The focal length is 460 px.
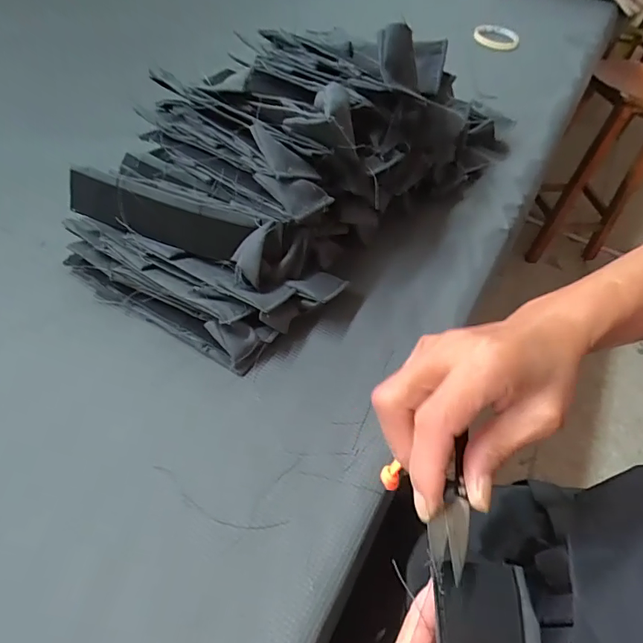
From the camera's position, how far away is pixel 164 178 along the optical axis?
0.424 meters

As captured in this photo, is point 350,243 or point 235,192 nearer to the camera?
point 235,192

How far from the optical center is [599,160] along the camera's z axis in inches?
55.55

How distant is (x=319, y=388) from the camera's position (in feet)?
1.234

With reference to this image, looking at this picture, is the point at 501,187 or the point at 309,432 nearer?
the point at 309,432

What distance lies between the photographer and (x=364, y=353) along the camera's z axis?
40.4 cm

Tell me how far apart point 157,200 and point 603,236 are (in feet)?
5.315

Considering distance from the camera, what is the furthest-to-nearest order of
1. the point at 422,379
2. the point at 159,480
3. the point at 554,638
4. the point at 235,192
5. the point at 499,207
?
the point at 499,207 > the point at 235,192 > the point at 159,480 > the point at 554,638 > the point at 422,379

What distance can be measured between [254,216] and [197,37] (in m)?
0.706

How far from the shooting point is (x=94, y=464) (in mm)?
328

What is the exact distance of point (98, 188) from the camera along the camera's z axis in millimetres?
412

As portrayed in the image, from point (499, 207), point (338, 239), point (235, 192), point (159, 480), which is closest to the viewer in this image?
point (159, 480)

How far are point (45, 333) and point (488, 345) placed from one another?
37.4 cm

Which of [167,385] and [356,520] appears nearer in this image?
[356,520]

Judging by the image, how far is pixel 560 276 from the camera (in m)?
1.660

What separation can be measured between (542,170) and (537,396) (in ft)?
1.563

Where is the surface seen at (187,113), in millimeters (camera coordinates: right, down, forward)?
(-128, -198, 442)

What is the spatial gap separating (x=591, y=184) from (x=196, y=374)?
5.194 ft

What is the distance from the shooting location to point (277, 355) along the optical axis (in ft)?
1.291

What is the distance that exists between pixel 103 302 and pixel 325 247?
205 millimetres

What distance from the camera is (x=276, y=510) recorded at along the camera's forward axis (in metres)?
0.312

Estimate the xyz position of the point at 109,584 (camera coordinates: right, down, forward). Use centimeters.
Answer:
(-12.5, 15.5, 27.4)

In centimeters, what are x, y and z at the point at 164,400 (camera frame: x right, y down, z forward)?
(-12.1, 6.0, 35.6)
